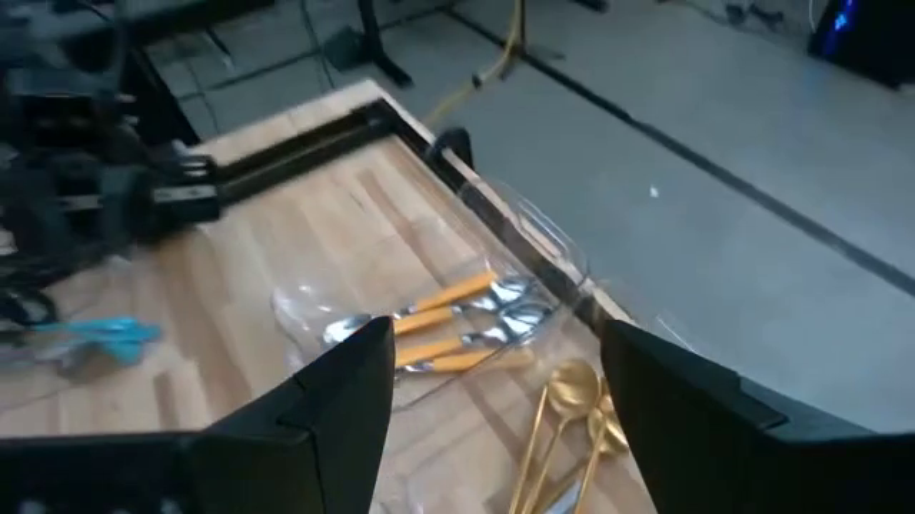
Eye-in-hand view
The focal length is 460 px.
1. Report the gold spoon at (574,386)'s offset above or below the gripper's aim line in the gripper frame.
The gripper's vertical error to the gold spoon at (574,386), expressed in its own frame, is 205 mm down.
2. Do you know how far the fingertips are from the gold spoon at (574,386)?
The straight-line distance between the gripper tips and the gold spoon at (574,386) is 341 mm.
